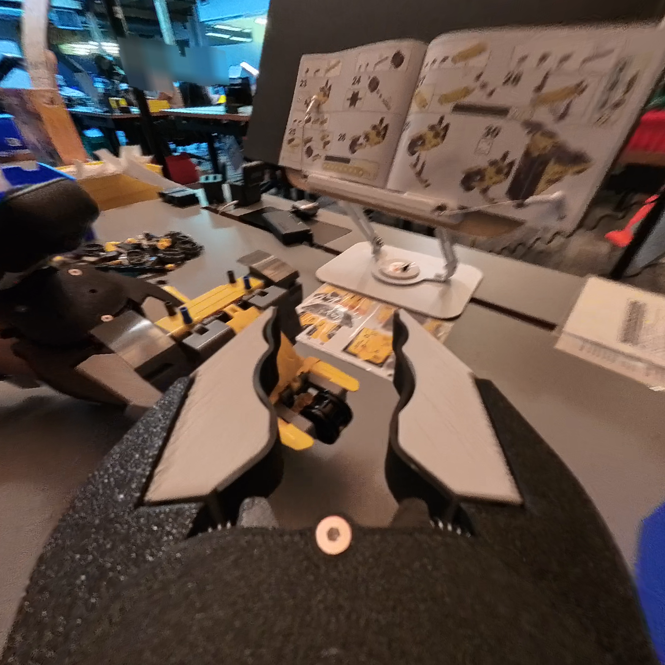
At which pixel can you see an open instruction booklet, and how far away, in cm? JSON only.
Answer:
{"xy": [450, 117], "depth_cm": 28.0}

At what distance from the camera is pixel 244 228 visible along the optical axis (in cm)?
65.0

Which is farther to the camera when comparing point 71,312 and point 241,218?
point 241,218

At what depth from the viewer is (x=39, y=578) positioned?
5.0 cm

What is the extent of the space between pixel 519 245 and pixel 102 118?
4513mm

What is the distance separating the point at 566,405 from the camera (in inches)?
11.10

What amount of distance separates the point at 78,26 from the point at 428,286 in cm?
732.0

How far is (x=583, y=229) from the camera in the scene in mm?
2625

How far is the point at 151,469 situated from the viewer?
0.067 metres

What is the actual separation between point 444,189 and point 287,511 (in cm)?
30.7

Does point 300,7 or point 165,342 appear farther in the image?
point 300,7

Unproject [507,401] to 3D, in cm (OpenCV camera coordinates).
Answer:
(4.8, 1.9, 8.2)

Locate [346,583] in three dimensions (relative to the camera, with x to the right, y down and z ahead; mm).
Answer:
(2, 38, 45)

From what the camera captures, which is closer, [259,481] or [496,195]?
[259,481]

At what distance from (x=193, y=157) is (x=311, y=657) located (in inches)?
203.38

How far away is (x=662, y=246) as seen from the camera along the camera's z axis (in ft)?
5.021

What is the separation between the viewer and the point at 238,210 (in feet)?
2.401

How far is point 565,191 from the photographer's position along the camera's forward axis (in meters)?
0.239
